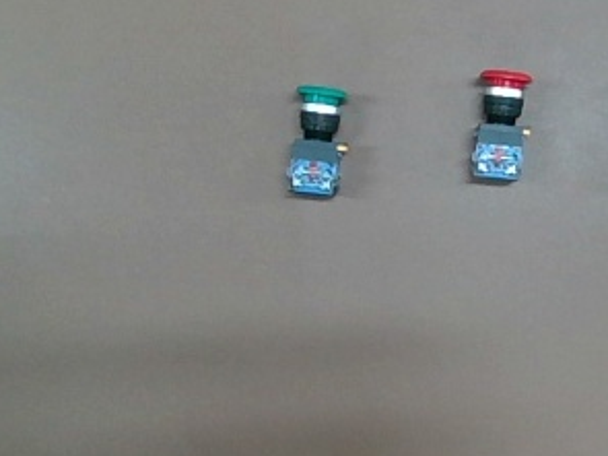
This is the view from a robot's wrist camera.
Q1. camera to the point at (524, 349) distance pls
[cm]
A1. 59.5 cm.

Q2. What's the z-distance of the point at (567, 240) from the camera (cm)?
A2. 58.6 cm.

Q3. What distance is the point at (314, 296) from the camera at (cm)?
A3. 62.6 cm.

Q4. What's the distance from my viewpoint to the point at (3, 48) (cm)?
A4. 66.5 cm.

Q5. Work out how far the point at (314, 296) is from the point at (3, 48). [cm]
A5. 30.2 cm.

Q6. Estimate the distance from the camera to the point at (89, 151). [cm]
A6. 65.5 cm.

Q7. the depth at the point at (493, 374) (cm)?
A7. 60.1 cm.

